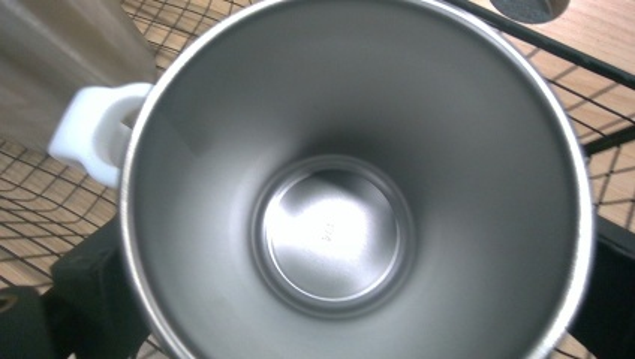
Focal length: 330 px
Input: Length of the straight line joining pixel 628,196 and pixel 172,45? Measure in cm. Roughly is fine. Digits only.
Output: 26
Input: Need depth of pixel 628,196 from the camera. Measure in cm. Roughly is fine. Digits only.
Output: 16
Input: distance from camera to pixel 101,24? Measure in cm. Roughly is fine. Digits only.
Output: 13
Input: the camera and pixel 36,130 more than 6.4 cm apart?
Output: yes
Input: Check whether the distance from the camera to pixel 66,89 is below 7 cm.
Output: no
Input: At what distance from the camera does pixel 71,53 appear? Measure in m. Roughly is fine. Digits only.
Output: 0.13
